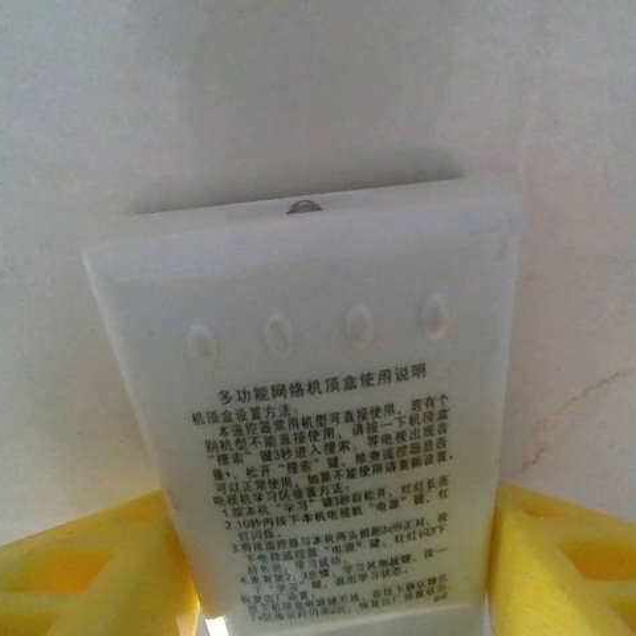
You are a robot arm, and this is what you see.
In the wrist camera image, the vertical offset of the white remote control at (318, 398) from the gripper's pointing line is 3.6 cm up.
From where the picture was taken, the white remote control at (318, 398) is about 6.2 cm away.
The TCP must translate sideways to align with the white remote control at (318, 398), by 0.3 cm to the left.
